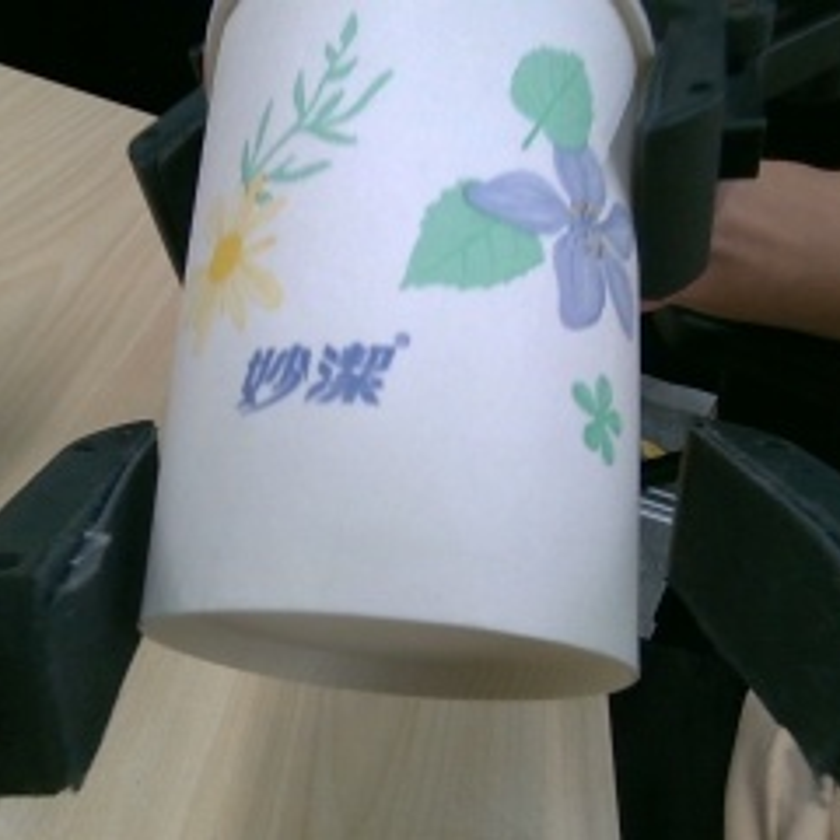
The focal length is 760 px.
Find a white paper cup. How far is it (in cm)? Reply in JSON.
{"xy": [393, 551], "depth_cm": 6.3}
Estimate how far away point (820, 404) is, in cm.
35.7
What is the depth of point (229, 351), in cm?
7.2
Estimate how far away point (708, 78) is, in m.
0.094
